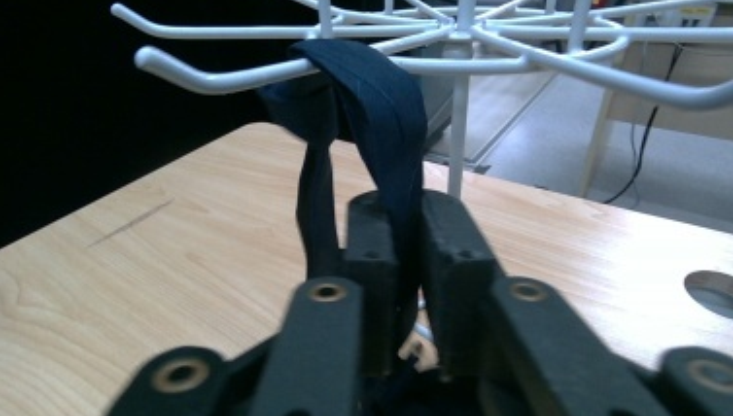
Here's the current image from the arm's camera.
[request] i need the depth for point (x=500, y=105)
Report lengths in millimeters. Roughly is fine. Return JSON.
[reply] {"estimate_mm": 2254}
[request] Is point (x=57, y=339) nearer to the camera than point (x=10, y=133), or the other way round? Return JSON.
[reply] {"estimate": "point (x=57, y=339)"}
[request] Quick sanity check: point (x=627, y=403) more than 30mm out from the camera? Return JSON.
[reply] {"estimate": true}
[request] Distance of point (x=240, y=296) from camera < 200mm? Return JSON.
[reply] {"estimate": false}
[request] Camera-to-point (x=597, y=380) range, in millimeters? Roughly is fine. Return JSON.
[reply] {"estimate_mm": 52}
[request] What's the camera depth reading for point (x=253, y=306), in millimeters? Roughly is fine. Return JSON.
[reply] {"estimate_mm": 313}
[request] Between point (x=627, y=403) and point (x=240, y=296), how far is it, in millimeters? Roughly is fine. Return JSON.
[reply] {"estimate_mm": 305}
